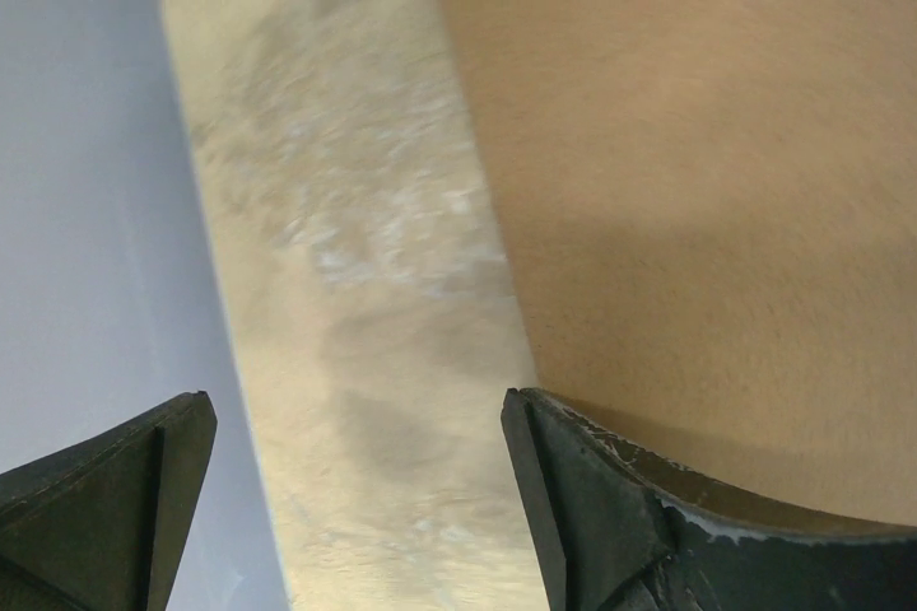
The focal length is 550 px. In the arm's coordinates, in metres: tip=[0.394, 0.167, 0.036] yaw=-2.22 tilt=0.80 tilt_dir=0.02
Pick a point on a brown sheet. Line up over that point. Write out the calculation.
Brown sheet: at (699, 127)
Spot straight below the gripper: (409, 376)
Gap right in the image ≈ 0.071 m
Gap up in the image ≈ 0.070 m
Image right, in the arm's axes = (cos(yaw), sin(yaw)) = (cos(-2.22), sin(-2.22)) = (-0.605, -0.797)
Image up, in the arm's axes = (-sin(yaw), cos(yaw)) = (0.797, -0.605)
Move = gap right · image right + gap up · image up = 0.071 · (-0.605, -0.797) + 0.070 · (0.797, -0.605) = (0.013, -0.099) m
New position = tip + move = (0.394, 0.167) + (0.013, -0.099) = (0.407, 0.068) m
Distance to move = √(0.013² + (-0.099)²) = 0.100 m
Lined up before the move (within 0.02 m)? 0.100 ≥ 0.02, so no
